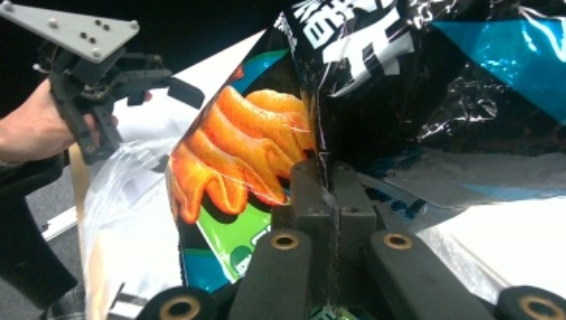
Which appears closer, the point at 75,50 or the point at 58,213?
the point at 75,50

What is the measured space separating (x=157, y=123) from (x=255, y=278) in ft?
1.384

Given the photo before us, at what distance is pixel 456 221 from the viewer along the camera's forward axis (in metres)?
0.263

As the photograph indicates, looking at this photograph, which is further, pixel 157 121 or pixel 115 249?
pixel 157 121

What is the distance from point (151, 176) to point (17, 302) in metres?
1.250

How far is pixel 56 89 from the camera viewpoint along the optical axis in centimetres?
29.5

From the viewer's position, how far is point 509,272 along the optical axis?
0.229 m

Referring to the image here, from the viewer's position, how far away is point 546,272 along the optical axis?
0.737 feet

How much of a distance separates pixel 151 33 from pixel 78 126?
301 mm

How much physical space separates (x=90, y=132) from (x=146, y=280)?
0.462 ft

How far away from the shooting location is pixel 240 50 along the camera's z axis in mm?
522

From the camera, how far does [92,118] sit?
1.021 feet

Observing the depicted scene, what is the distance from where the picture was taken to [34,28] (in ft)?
0.878

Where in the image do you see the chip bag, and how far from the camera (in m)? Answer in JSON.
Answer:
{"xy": [288, 137], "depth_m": 0.119}

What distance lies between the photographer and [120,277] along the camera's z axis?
0.262m

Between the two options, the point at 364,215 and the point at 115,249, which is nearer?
the point at 364,215

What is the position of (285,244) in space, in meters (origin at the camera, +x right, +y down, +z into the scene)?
(0.001, 0.018, 0.071)

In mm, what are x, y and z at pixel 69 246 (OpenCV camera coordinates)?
(-798, 323, 1265)
